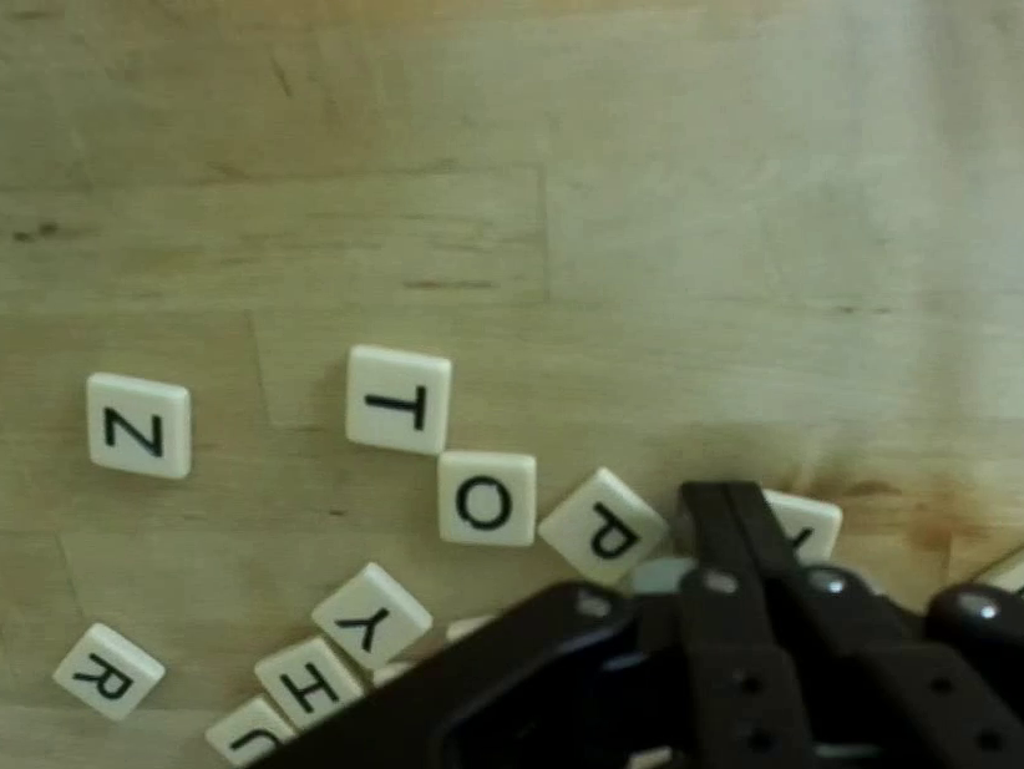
<question>How much distance separates the camera from the partly hidden tile seen at (x=374, y=618)?
(A) 18.9 centimeters
(B) 39.9 centimeters</question>
<answer>A</answer>
<question>How wide does the hand have to open to take the lettered tile seen at (x=141, y=438)?</question>
<answer>2.0 centimeters</answer>
<question>What width must the gripper clear to close on the partly hidden tile seen at (x=374, y=618)?
(A) 5.4 centimeters
(B) 3.2 centimeters
(C) 1.9 centimeters</question>
<answer>C</answer>
